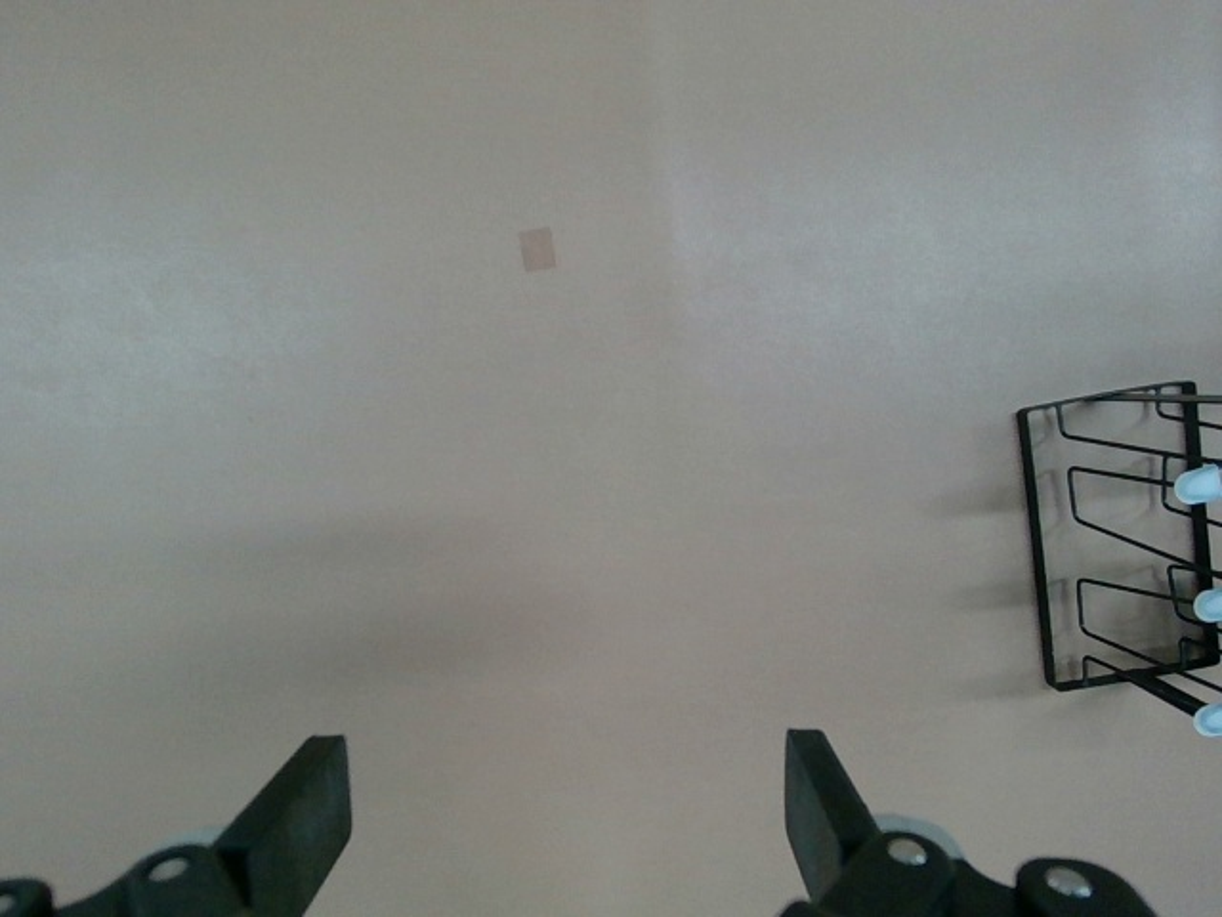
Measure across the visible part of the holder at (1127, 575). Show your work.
Real size: about 22.9 cm
Opposite edges: (1118, 390), (1118, 682)
Apparent size = 682 - 390 = 292 px
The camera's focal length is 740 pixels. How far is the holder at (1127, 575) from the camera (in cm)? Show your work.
Depth = focal length * real size / apparent size = 740 * 22.9 / 292 = 58.0 cm
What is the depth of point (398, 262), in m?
0.547
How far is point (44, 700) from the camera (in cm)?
58.2
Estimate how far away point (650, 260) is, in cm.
54.8
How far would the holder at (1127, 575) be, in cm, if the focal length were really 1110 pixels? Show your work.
Depth = focal length * real size / apparent size = 1110 * 22.9 / 292 = 87.1 cm
